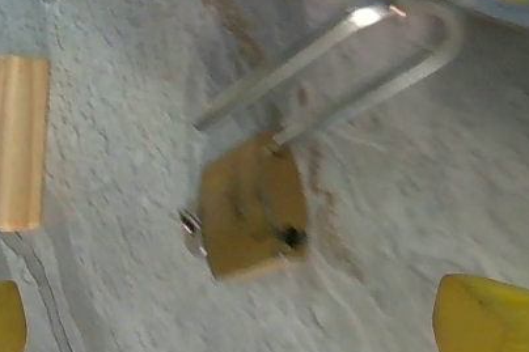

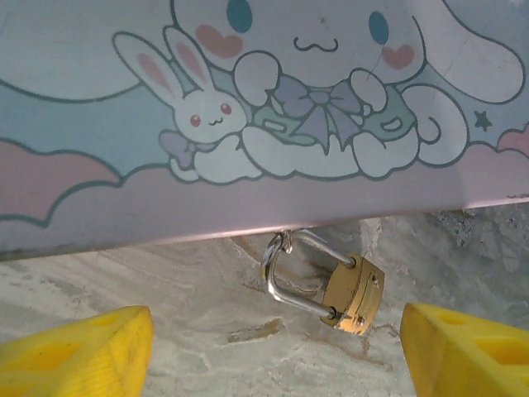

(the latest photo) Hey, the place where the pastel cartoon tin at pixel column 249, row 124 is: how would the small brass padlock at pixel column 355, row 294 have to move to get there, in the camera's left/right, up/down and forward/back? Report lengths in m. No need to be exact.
0.04 to the left, 0.05 up and 0.06 back

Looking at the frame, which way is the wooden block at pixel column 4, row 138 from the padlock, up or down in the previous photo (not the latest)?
up

